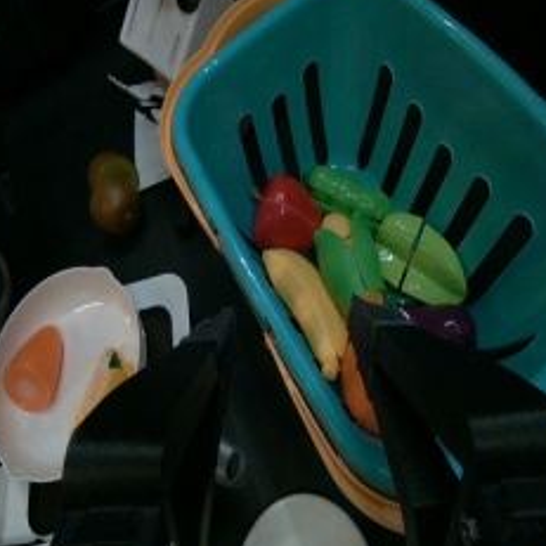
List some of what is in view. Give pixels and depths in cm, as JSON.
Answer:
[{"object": "teal basket", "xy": [443, 119], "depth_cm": 25.2}]

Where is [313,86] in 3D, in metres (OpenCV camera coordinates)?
(0.032, -0.113, 0.301)

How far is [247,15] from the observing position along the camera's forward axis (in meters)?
0.267

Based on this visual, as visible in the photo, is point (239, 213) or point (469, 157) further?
point (239, 213)

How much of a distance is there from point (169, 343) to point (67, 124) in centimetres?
29.5

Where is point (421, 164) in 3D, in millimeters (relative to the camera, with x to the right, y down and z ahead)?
(112, -62, 280)

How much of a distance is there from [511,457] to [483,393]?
0.011m

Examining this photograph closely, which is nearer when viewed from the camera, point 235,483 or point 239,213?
point 235,483

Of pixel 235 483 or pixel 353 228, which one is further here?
pixel 353 228

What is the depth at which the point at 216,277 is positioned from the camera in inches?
13.58

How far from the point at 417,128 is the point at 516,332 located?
12.5 centimetres

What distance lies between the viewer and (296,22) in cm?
26.4

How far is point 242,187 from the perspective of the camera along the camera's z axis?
31.2cm

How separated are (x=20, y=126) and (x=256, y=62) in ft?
1.209

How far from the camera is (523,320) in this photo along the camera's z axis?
0.730 ft

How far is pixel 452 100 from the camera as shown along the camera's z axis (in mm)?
241

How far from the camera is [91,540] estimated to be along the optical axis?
67mm

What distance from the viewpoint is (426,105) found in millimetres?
259
